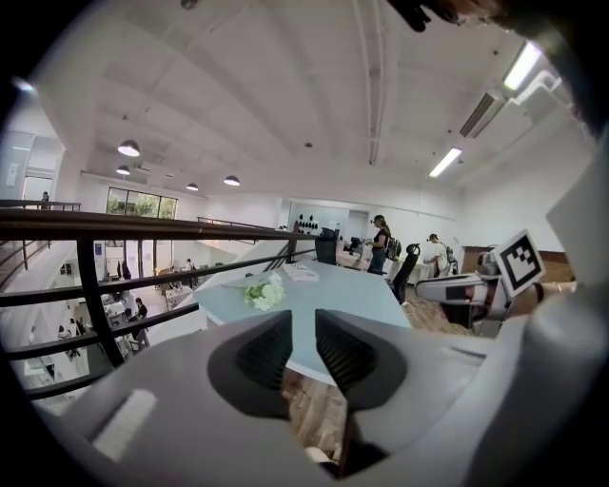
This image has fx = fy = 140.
Input: Quick one: depth of the table at pixel (334, 296) in m?
Output: Around 0.68 m.
